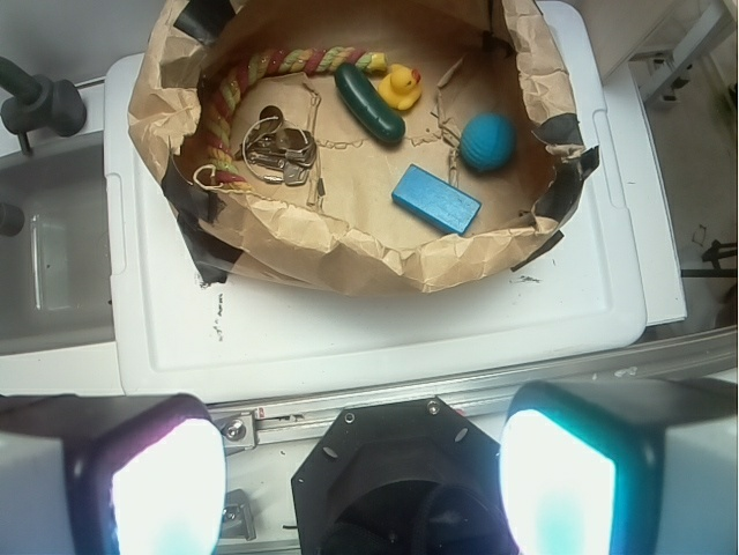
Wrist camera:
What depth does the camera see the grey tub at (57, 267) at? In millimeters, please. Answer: 292 millimeters
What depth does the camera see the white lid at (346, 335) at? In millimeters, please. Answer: 283 millimeters
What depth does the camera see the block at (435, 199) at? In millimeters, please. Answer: 276 millimeters
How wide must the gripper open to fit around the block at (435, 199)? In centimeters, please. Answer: 3.2 centimeters
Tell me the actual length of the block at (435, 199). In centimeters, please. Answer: 6.0 centimeters
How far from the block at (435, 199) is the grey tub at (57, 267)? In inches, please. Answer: 11.9 inches
